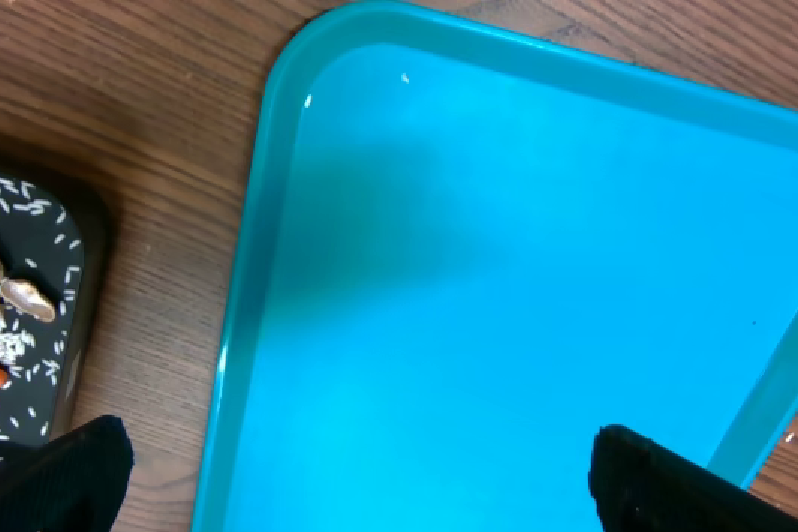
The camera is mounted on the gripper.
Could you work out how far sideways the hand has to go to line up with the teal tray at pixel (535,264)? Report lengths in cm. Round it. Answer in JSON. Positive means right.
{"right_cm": 9}

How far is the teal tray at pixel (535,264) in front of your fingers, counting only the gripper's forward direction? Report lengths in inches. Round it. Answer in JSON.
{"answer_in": 6}

